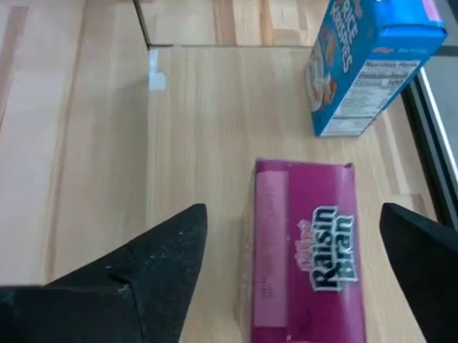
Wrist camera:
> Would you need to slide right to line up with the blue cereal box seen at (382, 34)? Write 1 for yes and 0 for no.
1
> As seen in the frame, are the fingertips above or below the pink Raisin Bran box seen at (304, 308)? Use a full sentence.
In the frame, the fingertips are above the pink Raisin Bran box seen at (304, 308).
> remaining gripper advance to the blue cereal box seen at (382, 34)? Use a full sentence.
Looking down the gripper's axis, the fingertips are behind the blue cereal box seen at (382, 34) by 8.4 cm.
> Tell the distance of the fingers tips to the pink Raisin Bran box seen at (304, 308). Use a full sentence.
The distance from the fingertips to the pink Raisin Bran box seen at (304, 308) is 3.0 cm.
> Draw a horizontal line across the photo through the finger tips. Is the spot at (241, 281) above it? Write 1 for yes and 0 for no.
0.
